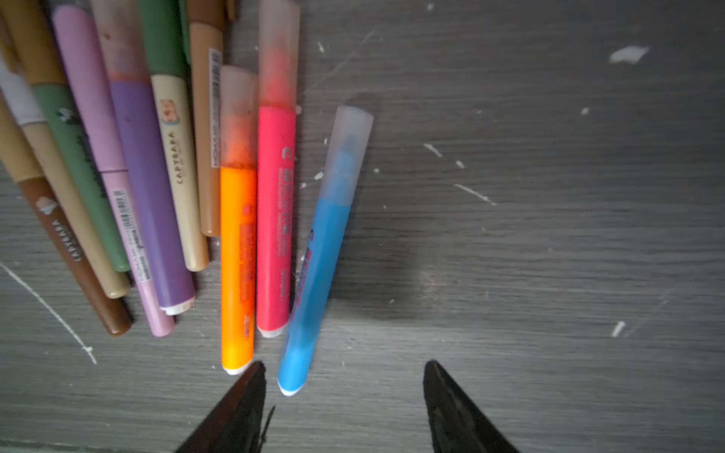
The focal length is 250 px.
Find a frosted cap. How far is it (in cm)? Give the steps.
Location: (350, 152)
Opposite edges: (328, 152), (363, 159)
Apparent size = sqrt((363 - 328)^2 + (159 - 152)^2) = 36 px
Physical size: about 1.5 cm
Depth = focal length * physical size / apparent size = 250 * 1.5 / 36 = 10.4 cm
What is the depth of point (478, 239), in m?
0.12
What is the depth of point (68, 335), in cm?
14.6
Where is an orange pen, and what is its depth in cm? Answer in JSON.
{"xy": [237, 267], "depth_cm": 11.3}
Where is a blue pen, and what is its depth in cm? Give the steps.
Location: (320, 254)
Opposite edges: (290, 395), (356, 108)
Apparent size = sqrt((356 - 290)^2 + (395 - 108)^2) = 294 px
Physical size: about 12.9 cm
Depth = focal length * physical size / apparent size = 250 * 12.9 / 294 = 11.0 cm
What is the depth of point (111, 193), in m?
0.11
